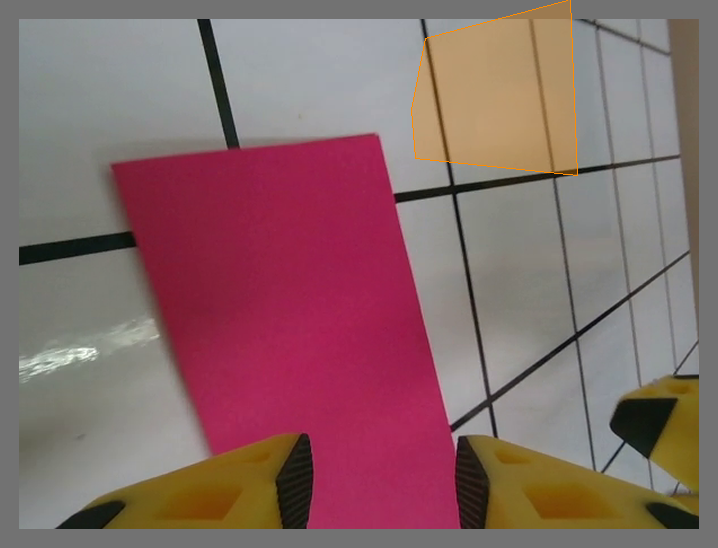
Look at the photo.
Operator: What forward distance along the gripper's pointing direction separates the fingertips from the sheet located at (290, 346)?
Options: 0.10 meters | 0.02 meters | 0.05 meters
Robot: 0.05 meters
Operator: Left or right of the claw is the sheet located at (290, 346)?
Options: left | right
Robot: left
